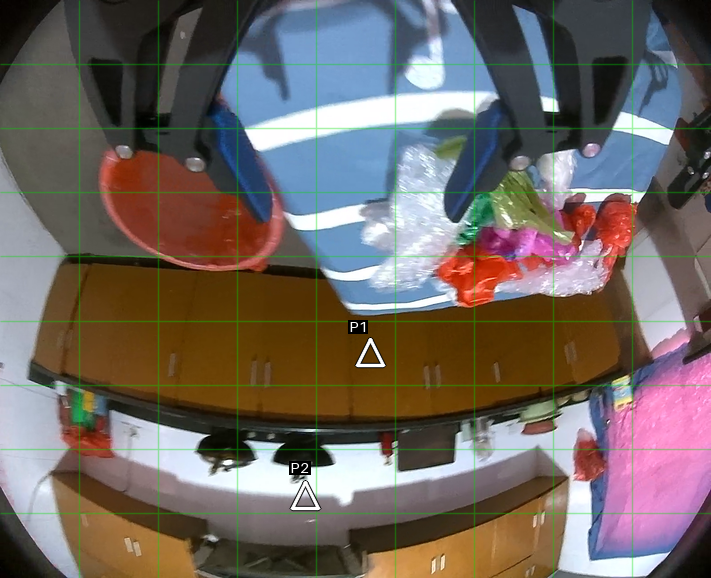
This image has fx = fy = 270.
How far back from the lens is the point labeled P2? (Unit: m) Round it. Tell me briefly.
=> 1.3 m.
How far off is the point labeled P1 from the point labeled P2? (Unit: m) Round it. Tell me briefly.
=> They're about 1.0 m apart.
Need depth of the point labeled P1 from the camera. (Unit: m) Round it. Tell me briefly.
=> That's 1.2 m.
